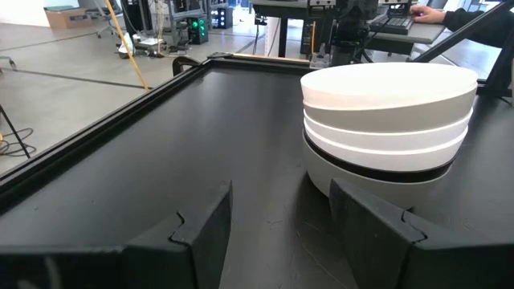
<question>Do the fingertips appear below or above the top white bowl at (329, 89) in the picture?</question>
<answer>Below.</answer>
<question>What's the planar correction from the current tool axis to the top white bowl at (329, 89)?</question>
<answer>49 millimeters to the right, then 26 millimeters up.</answer>
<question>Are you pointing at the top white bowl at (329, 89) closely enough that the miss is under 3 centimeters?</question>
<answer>No.</answer>
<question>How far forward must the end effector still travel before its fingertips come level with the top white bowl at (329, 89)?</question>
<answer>126 millimeters.</answer>
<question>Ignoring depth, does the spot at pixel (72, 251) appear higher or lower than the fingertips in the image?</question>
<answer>Lower.</answer>
